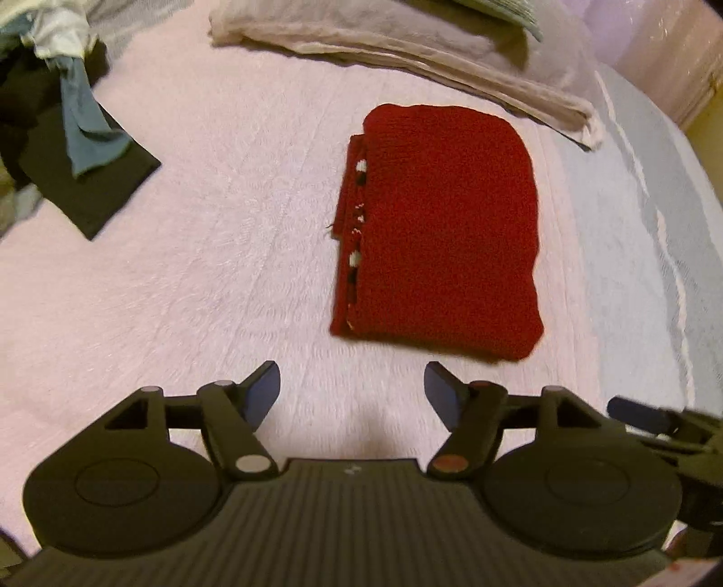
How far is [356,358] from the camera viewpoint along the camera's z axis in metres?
0.298

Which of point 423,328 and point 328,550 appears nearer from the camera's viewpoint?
point 328,550

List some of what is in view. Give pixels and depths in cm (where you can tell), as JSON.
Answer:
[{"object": "pale pink bedspread", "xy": [190, 271], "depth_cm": 32.3}, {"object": "folded beige blanket", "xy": [407, 59], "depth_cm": 45.2}, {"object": "dark red knitted garment", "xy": [443, 230]}]

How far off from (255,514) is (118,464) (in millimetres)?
34

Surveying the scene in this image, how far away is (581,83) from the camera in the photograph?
0.418 metres

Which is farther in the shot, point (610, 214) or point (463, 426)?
point (610, 214)

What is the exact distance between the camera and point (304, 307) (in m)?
0.318

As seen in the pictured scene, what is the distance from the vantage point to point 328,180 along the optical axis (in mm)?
382

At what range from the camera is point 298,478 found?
60 millimetres

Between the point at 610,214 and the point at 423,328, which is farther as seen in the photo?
the point at 610,214

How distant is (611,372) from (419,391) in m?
0.263

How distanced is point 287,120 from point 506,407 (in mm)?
457

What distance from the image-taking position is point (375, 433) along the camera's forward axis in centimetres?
27.0

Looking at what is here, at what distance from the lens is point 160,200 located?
35.3 centimetres

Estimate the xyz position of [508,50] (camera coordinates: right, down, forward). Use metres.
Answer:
(0.258, -0.417, 0.411)

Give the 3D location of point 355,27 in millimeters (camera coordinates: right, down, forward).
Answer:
(-1, -441, 422)

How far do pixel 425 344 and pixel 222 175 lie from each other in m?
0.309

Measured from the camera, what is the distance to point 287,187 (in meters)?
0.375
